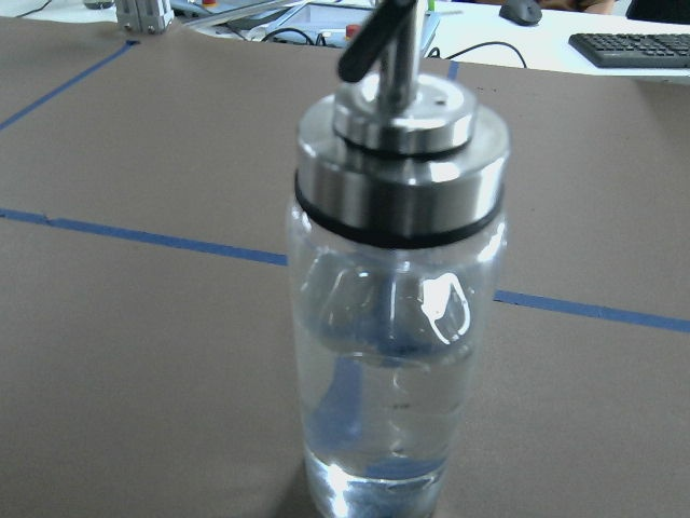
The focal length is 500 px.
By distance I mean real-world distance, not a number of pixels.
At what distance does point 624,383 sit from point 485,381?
0.243 ft

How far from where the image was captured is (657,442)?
9.36 inches

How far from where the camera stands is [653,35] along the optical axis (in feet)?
3.200

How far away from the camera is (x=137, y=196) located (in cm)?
38.2

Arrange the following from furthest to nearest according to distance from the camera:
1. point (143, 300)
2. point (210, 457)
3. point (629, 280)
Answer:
point (629, 280), point (143, 300), point (210, 457)

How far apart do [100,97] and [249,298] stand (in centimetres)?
34.4

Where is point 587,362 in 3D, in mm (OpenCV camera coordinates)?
(132, 57, 274)

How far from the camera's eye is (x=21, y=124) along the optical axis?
466mm

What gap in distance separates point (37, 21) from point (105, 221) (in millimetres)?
527

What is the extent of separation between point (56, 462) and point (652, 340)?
0.316m

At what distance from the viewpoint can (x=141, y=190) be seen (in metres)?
0.389

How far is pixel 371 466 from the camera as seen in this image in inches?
6.90

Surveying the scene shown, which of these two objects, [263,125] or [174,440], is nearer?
[174,440]

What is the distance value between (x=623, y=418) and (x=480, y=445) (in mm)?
76

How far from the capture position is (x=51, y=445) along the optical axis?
0.230 m

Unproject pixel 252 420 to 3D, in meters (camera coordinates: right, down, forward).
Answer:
(-0.045, 0.079, 0.243)

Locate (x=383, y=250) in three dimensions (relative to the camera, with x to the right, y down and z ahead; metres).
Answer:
(0.009, -0.002, 0.119)

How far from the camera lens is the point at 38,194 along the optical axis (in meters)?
0.381

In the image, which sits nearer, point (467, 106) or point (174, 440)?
point (467, 106)

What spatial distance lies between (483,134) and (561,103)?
47.8 centimetres

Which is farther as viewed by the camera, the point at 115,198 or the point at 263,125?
the point at 263,125

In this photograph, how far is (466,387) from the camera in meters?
0.244

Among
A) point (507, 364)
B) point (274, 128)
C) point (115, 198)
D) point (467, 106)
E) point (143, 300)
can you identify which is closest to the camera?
point (467, 106)
